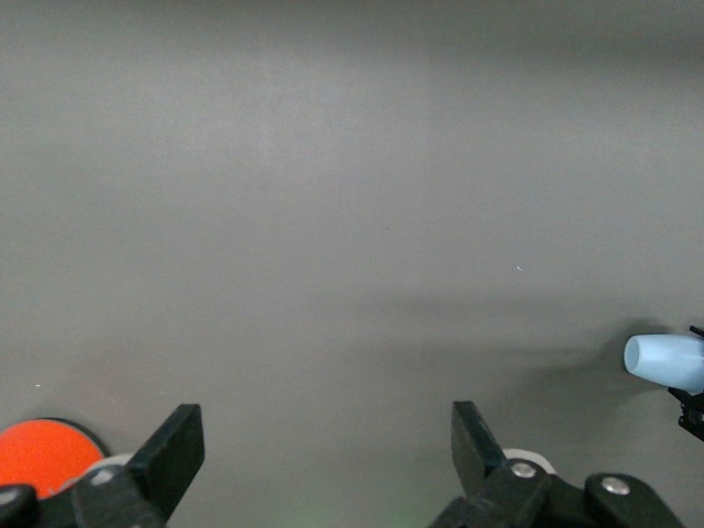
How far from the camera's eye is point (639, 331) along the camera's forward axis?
60.1 centimetres

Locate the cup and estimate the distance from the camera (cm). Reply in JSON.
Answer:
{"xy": [662, 360], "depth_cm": 55.1}

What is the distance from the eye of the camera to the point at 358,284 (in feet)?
1.949

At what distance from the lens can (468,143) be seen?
558 millimetres

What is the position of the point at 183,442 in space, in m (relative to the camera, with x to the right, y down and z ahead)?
(-0.055, 0.056, 0.135)

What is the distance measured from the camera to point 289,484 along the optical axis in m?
0.651

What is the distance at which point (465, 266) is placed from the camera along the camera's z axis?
1.927ft

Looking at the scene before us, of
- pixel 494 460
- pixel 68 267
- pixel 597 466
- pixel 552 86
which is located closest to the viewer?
pixel 494 460

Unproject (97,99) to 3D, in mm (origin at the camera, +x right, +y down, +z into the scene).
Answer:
(-340, -223, 556)

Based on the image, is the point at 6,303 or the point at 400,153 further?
the point at 6,303

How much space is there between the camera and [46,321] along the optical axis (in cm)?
61.1

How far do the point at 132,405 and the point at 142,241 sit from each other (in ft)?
0.815

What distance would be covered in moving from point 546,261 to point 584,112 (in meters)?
0.199

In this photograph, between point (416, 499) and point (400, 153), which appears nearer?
point (400, 153)

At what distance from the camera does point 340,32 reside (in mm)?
537

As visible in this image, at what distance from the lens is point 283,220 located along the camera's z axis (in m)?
0.580

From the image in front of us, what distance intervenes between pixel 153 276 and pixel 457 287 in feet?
1.395

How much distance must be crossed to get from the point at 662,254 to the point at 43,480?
930 millimetres
